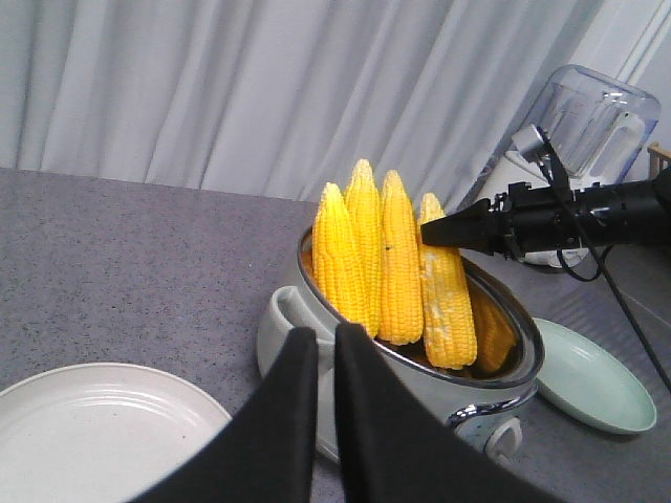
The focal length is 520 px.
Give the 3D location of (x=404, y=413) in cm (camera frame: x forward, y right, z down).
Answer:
(8.0, 1.2, 2.8)

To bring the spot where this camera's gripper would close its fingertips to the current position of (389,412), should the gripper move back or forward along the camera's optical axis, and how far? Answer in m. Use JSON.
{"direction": "back", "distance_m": 0.040}

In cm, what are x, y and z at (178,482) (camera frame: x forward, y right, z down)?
(6.2, -1.7, 3.0)

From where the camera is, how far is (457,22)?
32.31 inches

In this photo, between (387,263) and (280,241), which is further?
(280,241)

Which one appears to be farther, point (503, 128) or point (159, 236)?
point (503, 128)

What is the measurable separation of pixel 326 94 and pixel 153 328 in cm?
46.8

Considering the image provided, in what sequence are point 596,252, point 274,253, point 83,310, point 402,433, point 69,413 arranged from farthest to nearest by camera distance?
point 274,253
point 83,310
point 596,252
point 69,413
point 402,433

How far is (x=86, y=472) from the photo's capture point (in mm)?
354

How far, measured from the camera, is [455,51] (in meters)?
0.859

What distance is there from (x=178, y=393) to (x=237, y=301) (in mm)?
180

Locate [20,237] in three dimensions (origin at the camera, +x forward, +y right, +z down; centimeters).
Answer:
(55.0, -31.6, 0.7)

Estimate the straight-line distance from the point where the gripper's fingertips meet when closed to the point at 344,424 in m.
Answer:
0.023

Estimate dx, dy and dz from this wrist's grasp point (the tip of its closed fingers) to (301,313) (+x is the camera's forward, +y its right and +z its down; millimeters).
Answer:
(291, -17, 36)

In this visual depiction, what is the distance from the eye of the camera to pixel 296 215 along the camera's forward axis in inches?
33.50

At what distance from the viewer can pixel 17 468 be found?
33.7 cm

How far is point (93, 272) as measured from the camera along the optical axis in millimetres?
543

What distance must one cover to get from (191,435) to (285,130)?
1.694 feet

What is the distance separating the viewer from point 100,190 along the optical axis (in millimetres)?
690

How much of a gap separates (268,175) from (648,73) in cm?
86.0

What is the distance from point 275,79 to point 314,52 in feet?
0.227

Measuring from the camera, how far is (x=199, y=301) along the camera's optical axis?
56.5 centimetres

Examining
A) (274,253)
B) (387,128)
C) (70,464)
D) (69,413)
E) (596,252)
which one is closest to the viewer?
(70,464)

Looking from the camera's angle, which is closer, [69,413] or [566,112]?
[69,413]

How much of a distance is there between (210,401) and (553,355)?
52.5 centimetres

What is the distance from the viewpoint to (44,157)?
66.6 centimetres

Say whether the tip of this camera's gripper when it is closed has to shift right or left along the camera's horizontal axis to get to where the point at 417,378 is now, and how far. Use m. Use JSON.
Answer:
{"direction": "right", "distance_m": 0.068}
